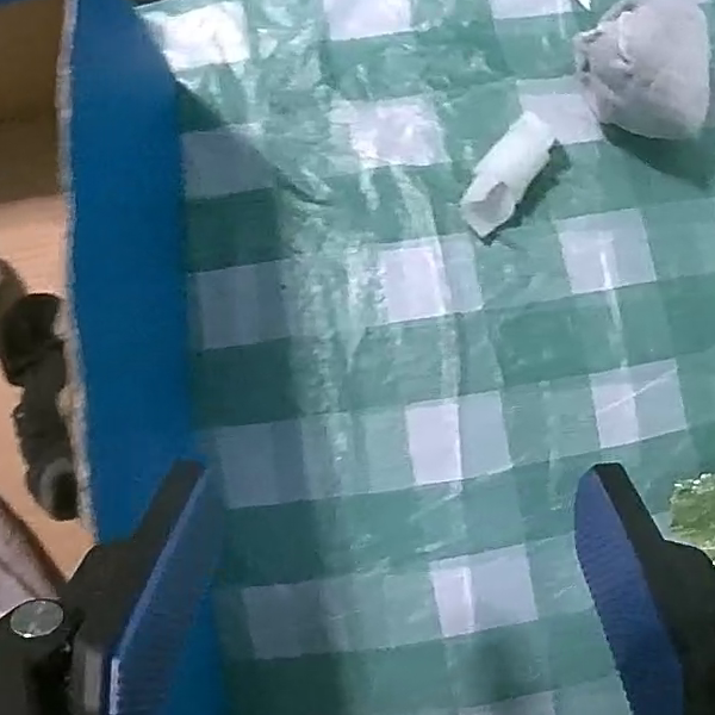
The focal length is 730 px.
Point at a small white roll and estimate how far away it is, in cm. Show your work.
Pixel: (504, 173)
Opposite edges: (470, 228), (541, 120)
Apparent size = sqrt((541 - 470)**2 + (228 - 120)**2) = 129 px
Physical size ~ 5.1 cm
Distance from the camera = focal length * physical size / apparent size = 730 * 5.1 / 129 = 28.9 cm
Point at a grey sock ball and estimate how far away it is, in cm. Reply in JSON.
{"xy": [650, 67], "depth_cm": 24.0}
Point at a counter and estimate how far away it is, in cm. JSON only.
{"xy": [398, 386], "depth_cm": 26.3}
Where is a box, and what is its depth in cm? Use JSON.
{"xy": [123, 222], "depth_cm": 20.1}
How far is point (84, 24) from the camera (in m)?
0.18
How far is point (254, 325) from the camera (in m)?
0.27
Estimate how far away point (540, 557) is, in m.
0.25
